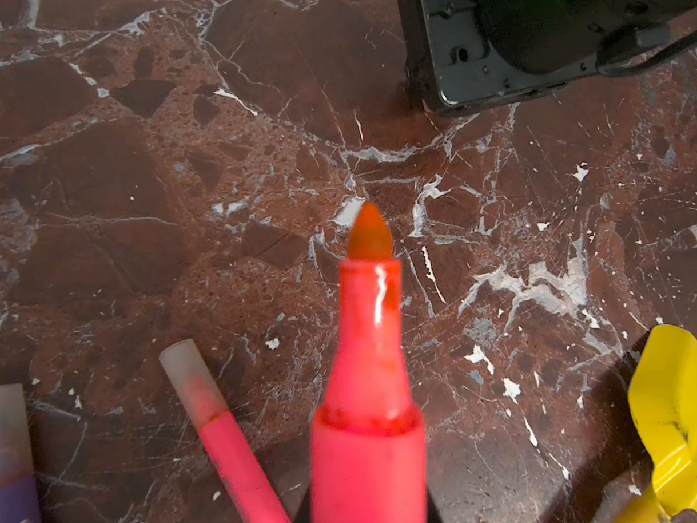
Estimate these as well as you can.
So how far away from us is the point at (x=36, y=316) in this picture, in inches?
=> About 7.3 in.
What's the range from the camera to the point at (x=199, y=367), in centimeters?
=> About 17.7 cm.
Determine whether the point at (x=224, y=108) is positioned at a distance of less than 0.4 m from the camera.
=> Yes.
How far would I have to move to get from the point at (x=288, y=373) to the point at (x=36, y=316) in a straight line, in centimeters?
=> About 11.6 cm.
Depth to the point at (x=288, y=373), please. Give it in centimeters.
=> About 19.1 cm.
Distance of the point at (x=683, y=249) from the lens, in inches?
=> About 9.4 in.
